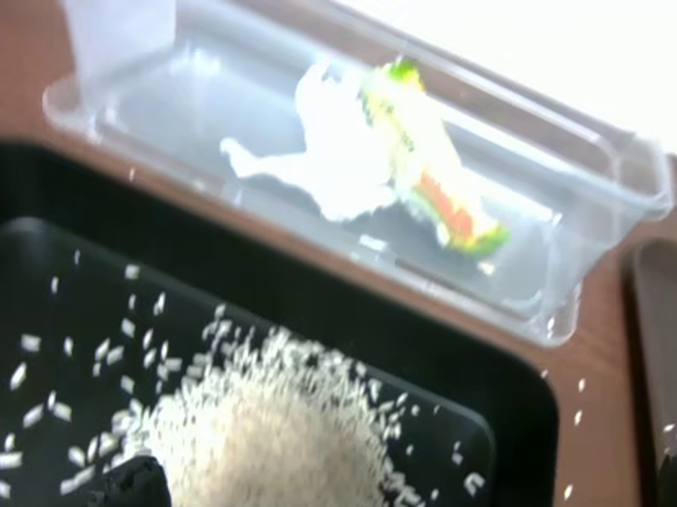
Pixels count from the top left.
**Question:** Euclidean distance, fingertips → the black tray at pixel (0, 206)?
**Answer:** about 23.9 cm

